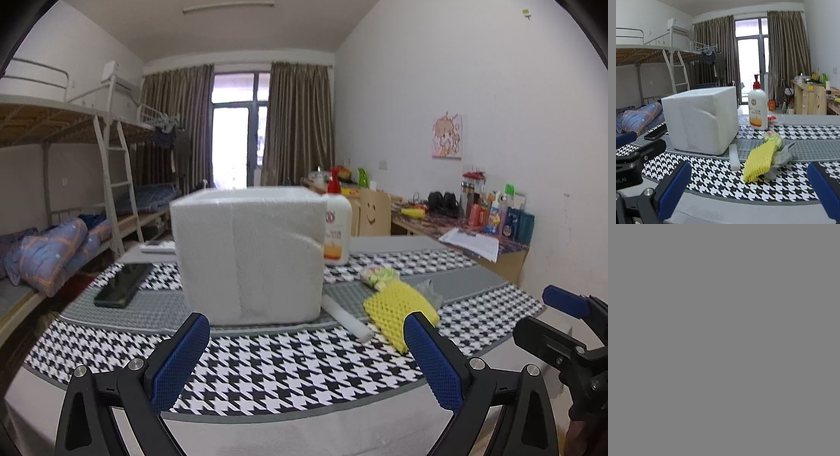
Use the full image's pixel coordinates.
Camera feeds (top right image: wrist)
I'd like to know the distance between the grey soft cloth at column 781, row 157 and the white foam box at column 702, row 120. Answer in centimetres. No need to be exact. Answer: 21 centimetres
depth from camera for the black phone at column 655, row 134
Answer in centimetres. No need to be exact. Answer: 53 centimetres
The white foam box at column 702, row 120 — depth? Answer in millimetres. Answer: 344 millimetres
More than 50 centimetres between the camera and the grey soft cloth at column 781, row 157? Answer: no
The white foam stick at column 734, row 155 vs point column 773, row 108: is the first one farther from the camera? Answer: no
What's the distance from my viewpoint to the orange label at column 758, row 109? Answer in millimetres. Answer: 472 millimetres
